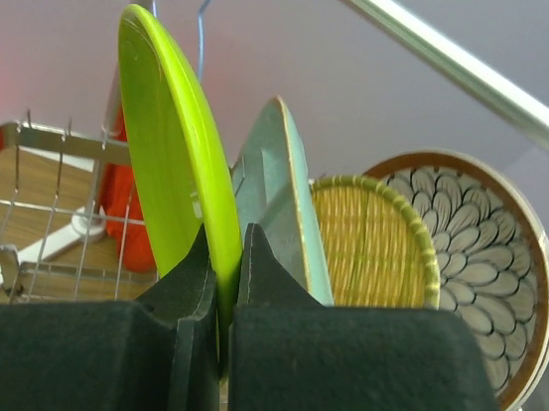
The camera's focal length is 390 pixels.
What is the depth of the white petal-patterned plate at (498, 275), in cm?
24.5
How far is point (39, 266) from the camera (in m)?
0.590
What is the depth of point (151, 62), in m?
0.174
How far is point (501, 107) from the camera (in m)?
0.236
